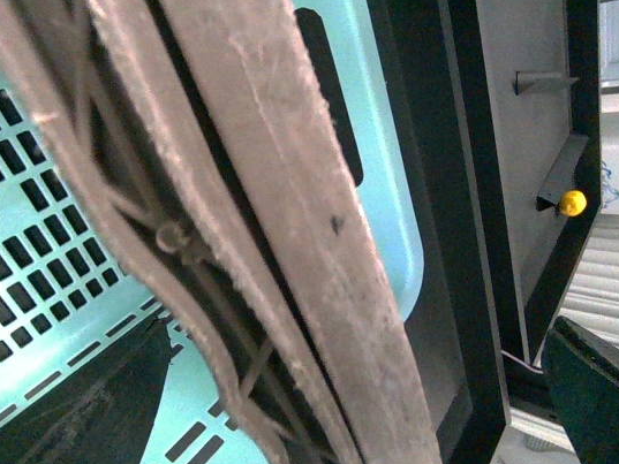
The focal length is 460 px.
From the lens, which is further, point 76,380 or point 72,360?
point 72,360

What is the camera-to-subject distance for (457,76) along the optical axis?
586 mm

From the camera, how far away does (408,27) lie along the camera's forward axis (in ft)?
1.867

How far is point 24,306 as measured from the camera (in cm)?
31.0

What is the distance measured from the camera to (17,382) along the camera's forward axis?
30.8 cm

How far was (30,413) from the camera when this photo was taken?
6.6cm

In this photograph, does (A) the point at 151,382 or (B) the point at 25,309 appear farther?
(B) the point at 25,309

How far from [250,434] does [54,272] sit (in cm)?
30.3

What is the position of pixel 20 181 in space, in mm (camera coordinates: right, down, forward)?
(-189, -33, 299)

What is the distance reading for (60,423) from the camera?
66mm

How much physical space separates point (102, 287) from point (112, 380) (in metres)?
0.296

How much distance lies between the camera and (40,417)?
2.65 inches

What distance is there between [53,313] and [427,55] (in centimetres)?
50.0

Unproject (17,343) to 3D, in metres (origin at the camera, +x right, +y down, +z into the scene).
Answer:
(-0.197, 0.076, 0.309)

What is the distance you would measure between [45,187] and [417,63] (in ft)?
1.512

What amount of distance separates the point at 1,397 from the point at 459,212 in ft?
1.922

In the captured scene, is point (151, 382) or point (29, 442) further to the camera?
point (151, 382)

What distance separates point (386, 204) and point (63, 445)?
26.2 centimetres

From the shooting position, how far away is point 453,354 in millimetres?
841

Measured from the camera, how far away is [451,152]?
631 mm

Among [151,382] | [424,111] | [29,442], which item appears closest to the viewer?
[29,442]

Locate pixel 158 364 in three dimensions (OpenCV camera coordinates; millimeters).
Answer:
(-31, 27, 93)

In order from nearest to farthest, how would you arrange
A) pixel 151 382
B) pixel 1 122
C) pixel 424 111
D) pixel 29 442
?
pixel 29 442 → pixel 151 382 → pixel 1 122 → pixel 424 111
